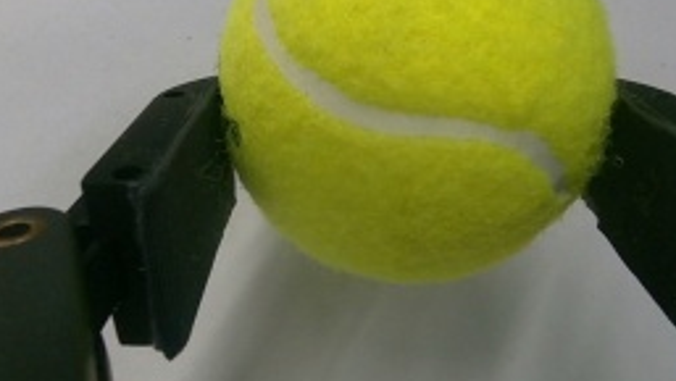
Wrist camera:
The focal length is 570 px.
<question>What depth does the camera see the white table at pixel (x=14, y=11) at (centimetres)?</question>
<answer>16.9 centimetres.</answer>
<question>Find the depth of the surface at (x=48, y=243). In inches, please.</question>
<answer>2.9 inches.</answer>
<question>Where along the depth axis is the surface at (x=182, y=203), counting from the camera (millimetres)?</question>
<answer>84 millimetres.</answer>
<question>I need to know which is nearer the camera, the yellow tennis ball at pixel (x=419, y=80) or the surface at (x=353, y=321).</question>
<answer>The yellow tennis ball at pixel (x=419, y=80).</answer>
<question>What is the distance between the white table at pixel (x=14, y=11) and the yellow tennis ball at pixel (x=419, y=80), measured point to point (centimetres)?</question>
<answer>15.3 centimetres.</answer>
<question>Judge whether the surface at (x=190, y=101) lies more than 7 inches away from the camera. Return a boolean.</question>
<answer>False</answer>
